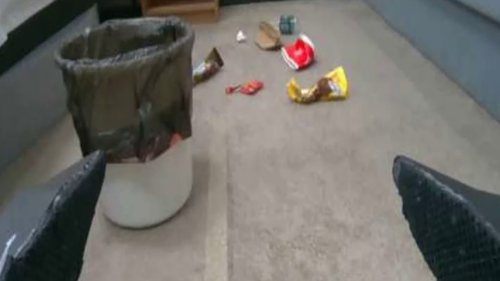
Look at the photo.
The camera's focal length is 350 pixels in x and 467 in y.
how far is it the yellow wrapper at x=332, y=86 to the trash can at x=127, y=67 approx 67.9 centimetres
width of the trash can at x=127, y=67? Probably around 20.0 centimetres.
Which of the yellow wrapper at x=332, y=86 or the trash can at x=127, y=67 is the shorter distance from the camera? The trash can is closer.
